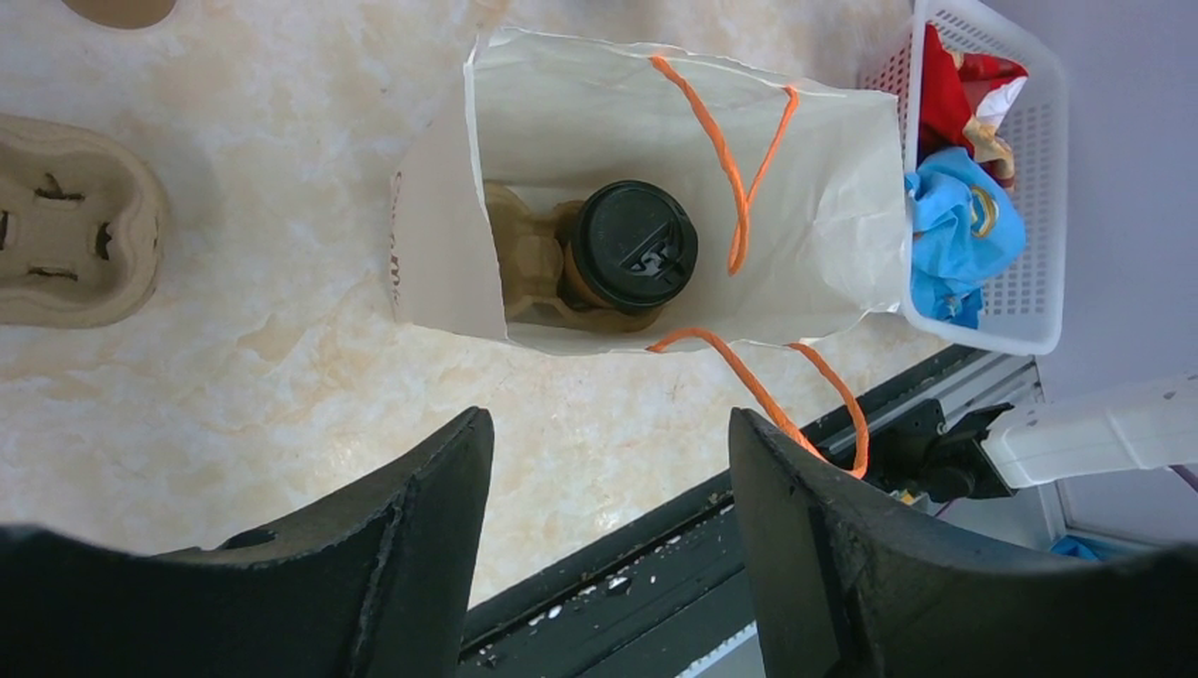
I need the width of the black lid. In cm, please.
8.4
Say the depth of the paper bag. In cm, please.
34.4
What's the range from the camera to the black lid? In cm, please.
40.6
